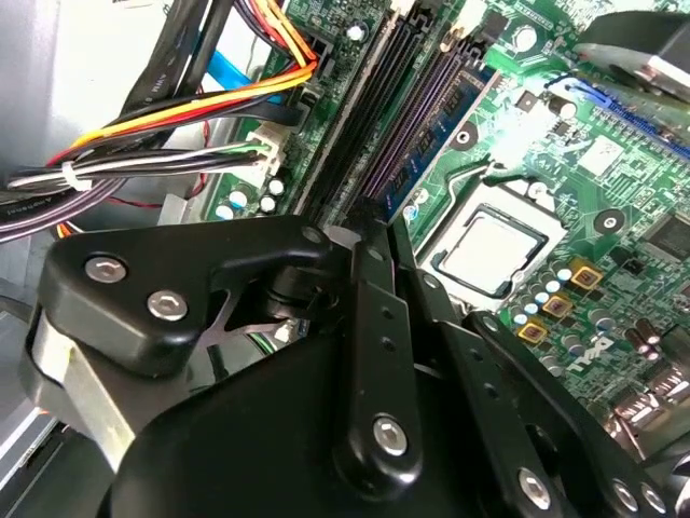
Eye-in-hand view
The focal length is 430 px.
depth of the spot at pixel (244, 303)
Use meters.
0.113
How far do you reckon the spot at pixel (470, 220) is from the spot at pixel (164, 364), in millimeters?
142
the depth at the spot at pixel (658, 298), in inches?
7.8
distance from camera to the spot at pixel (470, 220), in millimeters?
181
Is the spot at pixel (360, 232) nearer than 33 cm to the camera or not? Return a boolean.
True
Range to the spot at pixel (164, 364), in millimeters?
72
